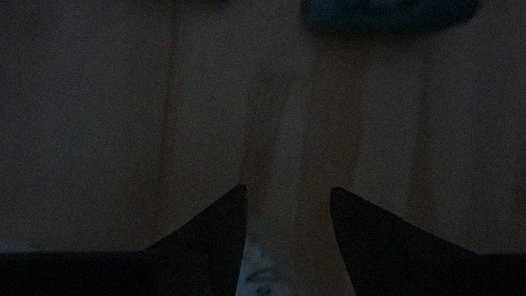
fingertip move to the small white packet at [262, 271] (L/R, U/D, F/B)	12 mm left / 81 mm down / 42 mm forward
